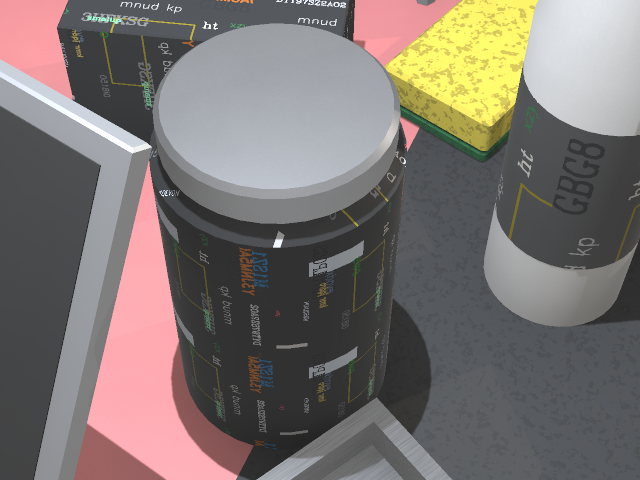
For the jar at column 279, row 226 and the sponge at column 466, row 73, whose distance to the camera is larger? sponge
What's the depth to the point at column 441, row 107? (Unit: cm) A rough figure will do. 52
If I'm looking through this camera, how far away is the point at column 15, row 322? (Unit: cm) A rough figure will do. 33
